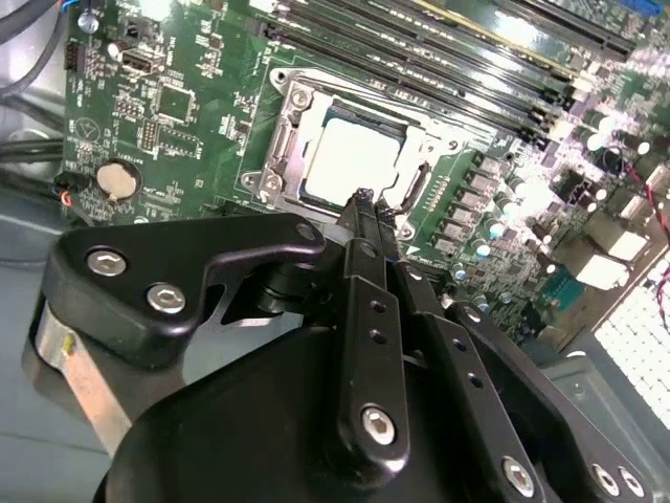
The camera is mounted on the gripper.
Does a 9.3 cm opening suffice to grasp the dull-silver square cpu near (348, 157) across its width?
yes
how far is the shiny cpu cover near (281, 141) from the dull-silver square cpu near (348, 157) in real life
3.4 cm
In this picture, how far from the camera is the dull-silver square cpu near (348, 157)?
21.0 cm
